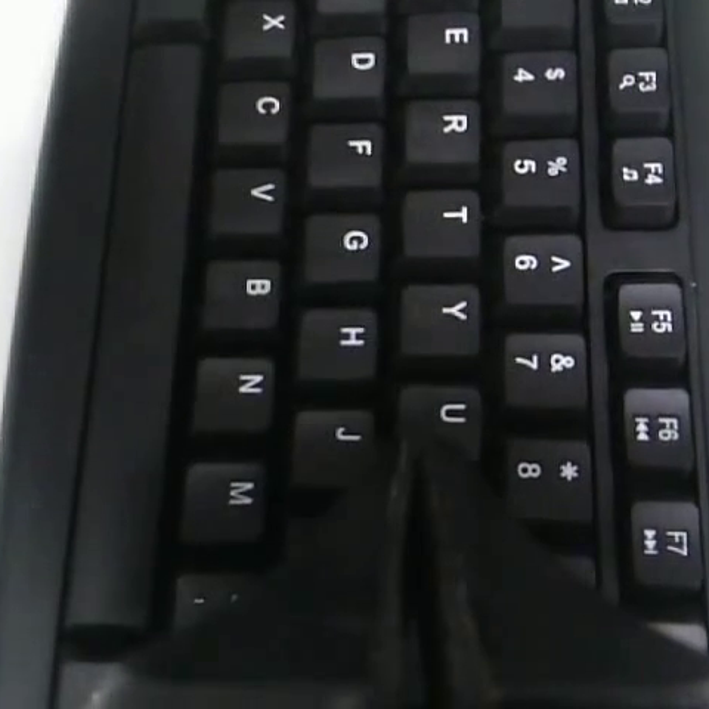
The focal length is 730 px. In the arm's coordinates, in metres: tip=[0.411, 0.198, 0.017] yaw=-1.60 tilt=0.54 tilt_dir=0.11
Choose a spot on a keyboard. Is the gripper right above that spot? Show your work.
Keyboard: pixel (337, 229)
Spot straight below the gripper: (417, 524)
Gap right in the image: about -0.017 m
Gap up in the image: about 0.055 m
Image right, in the arm's axes = (cos(yaw), sin(yaw)) = (cos(-1.60), sin(-1.60)) = (-0.029, -1.000)
Image up, in the arm's axes = (-sin(yaw), cos(yaw)) = (1.000, -0.029)
Move = gap right * image right + gap up * image up = -0.017 * (-0.029, -1.000) + 0.055 * (1.000, -0.029) = (0.055, 0.015) m
New position = tip + move = (0.411, 0.198) + (0.055, 0.015) = (0.466, 0.213) m
Length of the move = sqrt(0.055^2 + 0.015^2) = 0.057 m
Lined up (within 0.02 m)? 0.057 >= 0.02, so no
